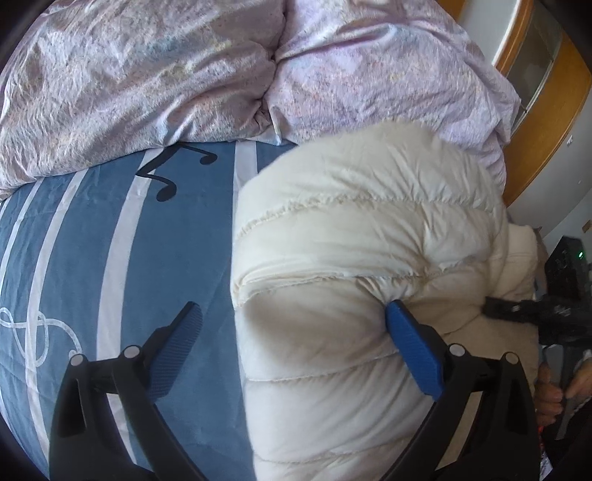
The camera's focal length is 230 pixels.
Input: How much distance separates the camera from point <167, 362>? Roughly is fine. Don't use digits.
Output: Seventy millimetres
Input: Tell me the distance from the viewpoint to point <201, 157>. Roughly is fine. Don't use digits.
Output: Two hundred fifty-seven millimetres
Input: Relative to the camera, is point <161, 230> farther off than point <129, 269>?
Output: Yes
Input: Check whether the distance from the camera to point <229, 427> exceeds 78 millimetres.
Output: Yes
